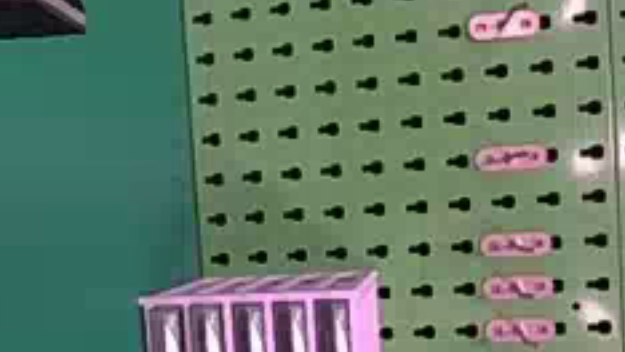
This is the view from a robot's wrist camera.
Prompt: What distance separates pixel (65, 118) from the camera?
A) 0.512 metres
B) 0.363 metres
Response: A) 0.512 metres

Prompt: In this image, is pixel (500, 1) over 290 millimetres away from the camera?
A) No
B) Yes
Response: B) Yes

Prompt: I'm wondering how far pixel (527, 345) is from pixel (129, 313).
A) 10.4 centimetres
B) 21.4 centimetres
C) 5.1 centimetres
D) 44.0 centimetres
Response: D) 44.0 centimetres

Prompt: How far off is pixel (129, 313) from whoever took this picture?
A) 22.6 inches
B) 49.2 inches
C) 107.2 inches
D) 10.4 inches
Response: A) 22.6 inches

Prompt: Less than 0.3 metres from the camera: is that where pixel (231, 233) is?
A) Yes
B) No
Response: B) No

